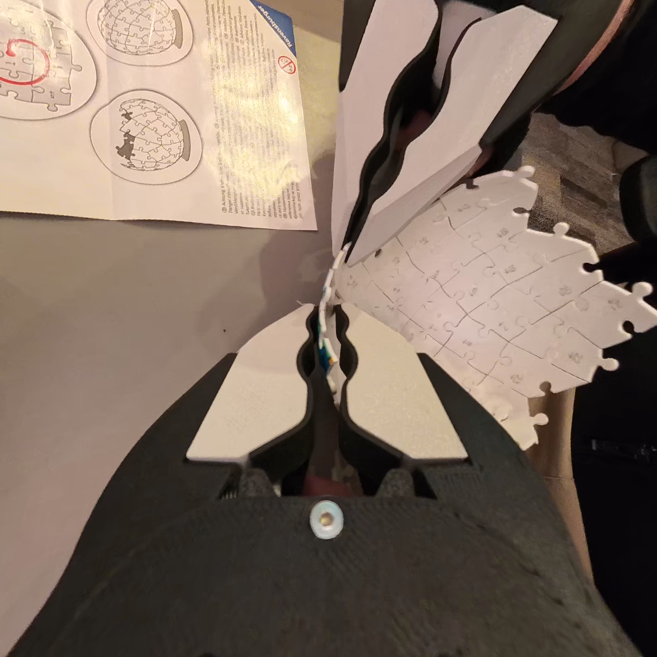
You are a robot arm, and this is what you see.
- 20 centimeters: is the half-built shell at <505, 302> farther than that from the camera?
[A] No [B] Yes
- A
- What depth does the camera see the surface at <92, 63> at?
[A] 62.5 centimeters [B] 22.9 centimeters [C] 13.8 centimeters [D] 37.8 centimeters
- C
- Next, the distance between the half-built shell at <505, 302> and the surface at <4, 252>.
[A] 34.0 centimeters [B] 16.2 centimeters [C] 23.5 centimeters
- C
